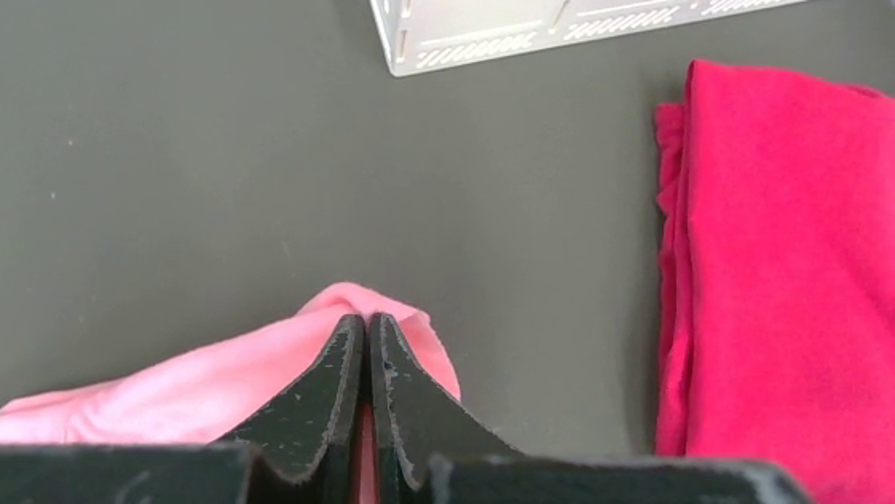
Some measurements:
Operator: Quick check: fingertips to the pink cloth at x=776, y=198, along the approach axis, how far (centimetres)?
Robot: 11.6 centimeters.
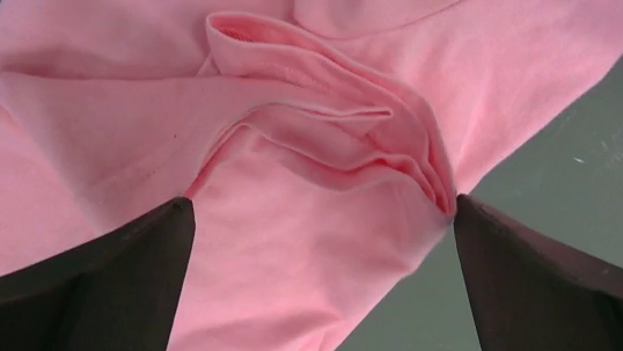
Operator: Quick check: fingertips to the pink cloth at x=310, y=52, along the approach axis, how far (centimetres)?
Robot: 5.2 centimeters.
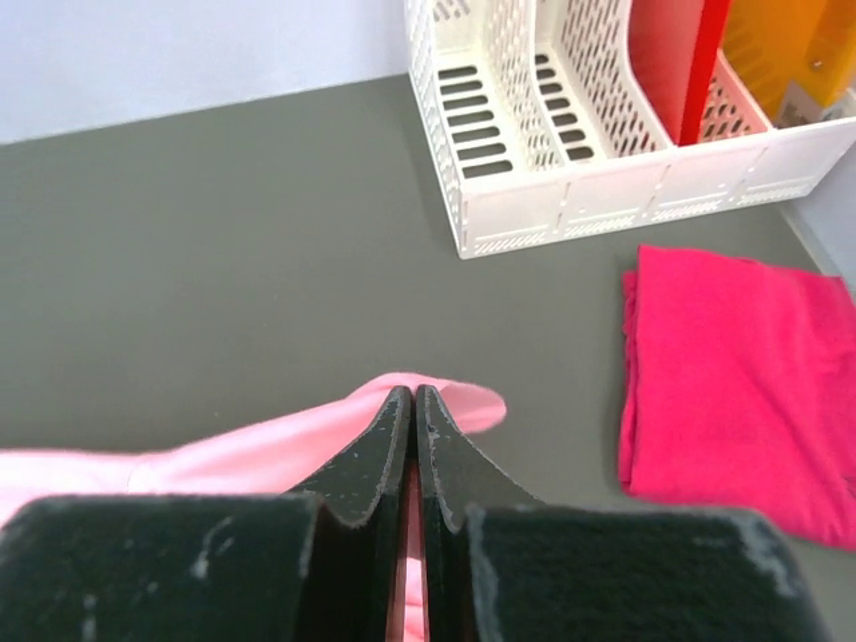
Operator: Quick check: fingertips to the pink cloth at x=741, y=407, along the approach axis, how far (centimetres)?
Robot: 10.3 centimeters.
